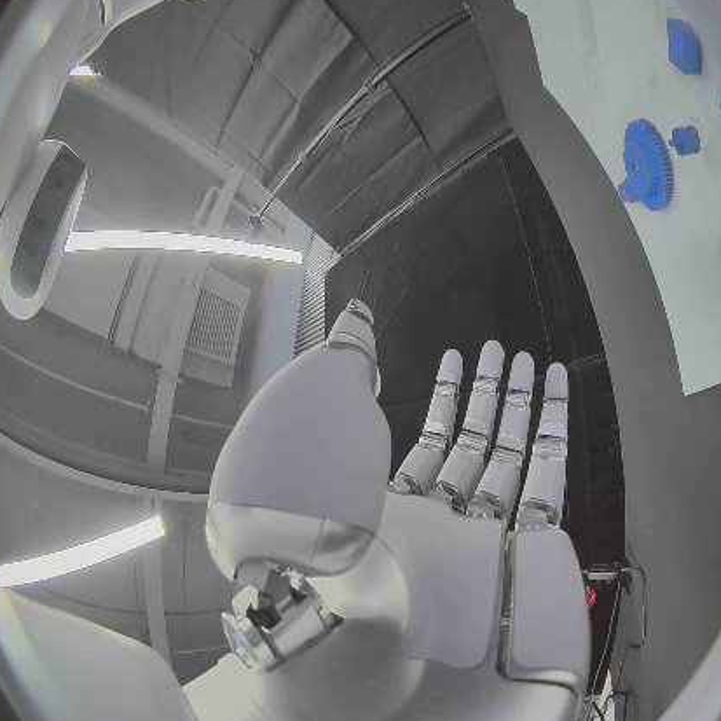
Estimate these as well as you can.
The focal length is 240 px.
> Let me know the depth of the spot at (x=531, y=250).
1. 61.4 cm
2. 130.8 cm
1. 61.4 cm
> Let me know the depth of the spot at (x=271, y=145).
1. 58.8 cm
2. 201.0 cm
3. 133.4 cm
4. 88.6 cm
4. 88.6 cm
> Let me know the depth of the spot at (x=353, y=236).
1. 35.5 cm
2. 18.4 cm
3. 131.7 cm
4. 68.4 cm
3. 131.7 cm
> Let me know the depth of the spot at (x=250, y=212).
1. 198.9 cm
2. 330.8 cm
1. 198.9 cm
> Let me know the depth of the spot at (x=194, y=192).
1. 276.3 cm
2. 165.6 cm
2. 165.6 cm
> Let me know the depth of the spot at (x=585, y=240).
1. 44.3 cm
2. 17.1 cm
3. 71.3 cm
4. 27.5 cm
4. 27.5 cm
